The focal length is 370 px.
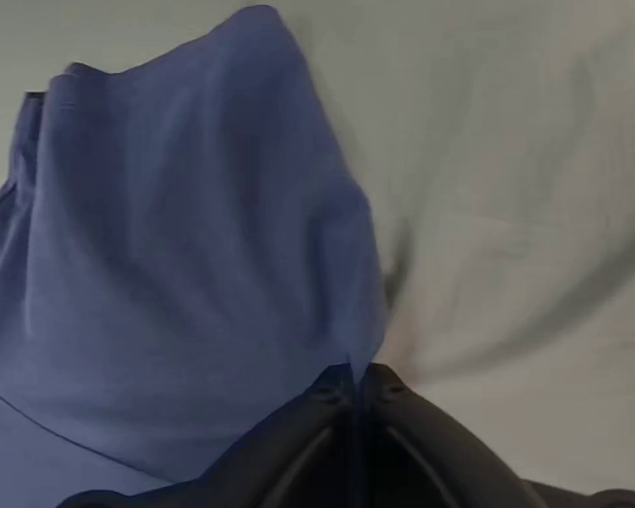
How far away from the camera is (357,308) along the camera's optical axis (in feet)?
0.378

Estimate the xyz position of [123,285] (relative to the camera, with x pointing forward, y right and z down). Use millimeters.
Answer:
(121, -68, 12)

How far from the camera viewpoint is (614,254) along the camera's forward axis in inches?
4.43

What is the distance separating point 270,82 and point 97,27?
0.136 m

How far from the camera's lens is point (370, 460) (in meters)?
0.087

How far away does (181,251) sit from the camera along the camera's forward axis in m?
0.125

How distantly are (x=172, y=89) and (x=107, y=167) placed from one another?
1.62 inches

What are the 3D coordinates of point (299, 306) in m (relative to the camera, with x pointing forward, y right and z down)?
(0.118, -0.006, 0.017)

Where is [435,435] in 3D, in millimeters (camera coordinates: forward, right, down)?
(72, 24, 39)

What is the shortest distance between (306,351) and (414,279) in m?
0.042

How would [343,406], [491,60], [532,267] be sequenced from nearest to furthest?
[343,406], [532,267], [491,60]

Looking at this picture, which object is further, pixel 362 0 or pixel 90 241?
pixel 362 0

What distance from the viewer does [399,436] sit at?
2.96 inches

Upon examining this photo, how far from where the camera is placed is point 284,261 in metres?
0.121

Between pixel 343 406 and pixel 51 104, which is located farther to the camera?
pixel 51 104

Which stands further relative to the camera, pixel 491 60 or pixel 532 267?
pixel 491 60

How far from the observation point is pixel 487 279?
0.381 feet

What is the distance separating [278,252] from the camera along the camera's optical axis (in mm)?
122

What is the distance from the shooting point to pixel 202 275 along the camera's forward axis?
0.402 ft

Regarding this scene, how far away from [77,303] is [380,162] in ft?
0.404

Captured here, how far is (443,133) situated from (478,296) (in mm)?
63

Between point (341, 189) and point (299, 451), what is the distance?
8.3 cm

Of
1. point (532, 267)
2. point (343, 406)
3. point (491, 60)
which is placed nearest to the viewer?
point (343, 406)
